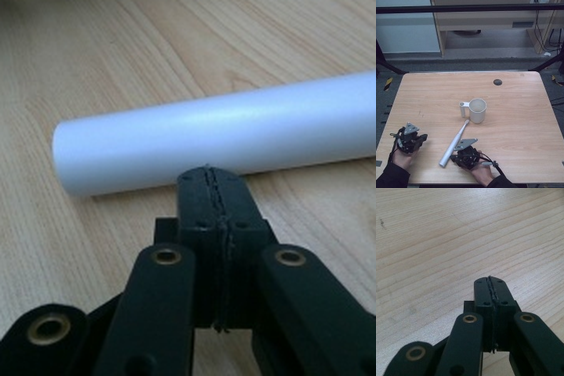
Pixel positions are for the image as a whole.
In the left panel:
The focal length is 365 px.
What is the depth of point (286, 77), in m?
0.134
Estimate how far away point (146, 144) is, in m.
0.110
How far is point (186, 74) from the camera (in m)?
0.146
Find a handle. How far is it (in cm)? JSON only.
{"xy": [291, 126], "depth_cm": 10.1}
